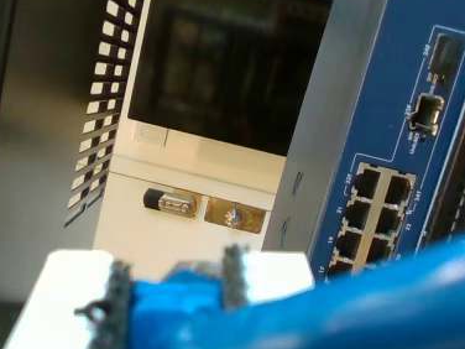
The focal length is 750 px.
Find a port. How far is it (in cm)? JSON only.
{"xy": [423, 120], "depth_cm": 32.1}
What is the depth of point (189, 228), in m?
3.004
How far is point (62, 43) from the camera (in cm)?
42.5
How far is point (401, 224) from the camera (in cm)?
33.3
